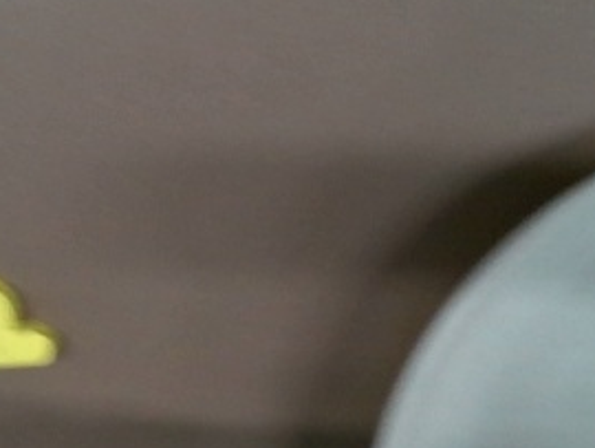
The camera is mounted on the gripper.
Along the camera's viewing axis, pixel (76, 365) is 8.7 inches out.
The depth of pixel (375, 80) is 8.3 inches.
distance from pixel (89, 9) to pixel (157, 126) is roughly 1.3 inches
